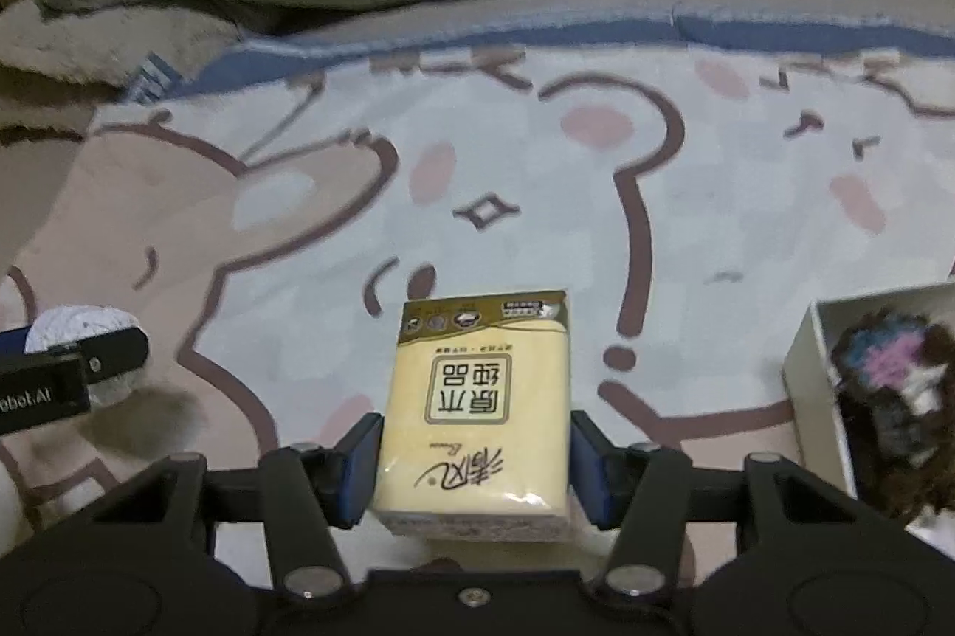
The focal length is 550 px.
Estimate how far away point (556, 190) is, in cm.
30.6
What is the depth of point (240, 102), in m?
0.421
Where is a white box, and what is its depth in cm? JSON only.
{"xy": [818, 416], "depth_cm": 17.5}
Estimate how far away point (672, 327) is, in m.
0.244
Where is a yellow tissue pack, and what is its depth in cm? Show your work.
Pixel: (477, 413)
Opposite edges: (385, 414), (568, 416)
Apparent size = √((568 - 385)² + (416 - 414)²) = 183 px
Actual size ≈ 4.4 cm
Distance from the camera = focal length × actual size / apparent size = 550 × 4.4 / 183 = 13.2 cm
